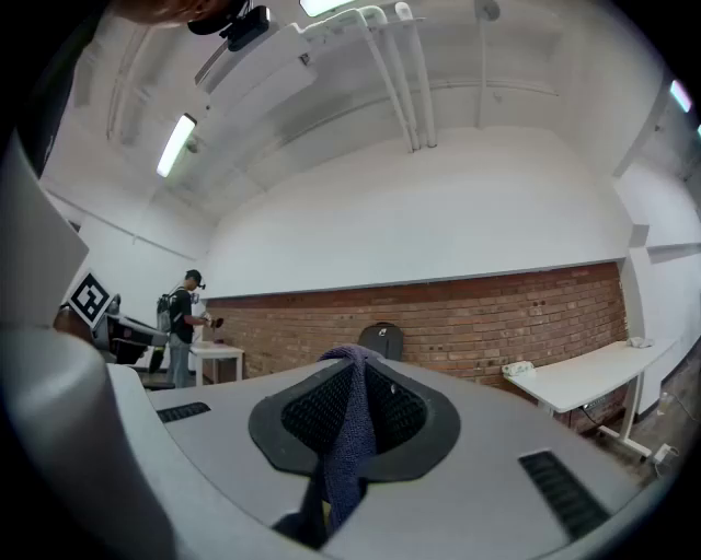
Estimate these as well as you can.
Is the spot at column 391, row 325 more remote from the camera than the spot at column 309, row 326?
Options: Yes | No

No

how far away is the spot at column 381, row 191 from the camera in this shot
Options: 134 cm | 288 cm

134 cm

The spot at column 289, row 173 — depth?
Options: 324 cm | 78 cm | 125 cm | 202 cm

202 cm

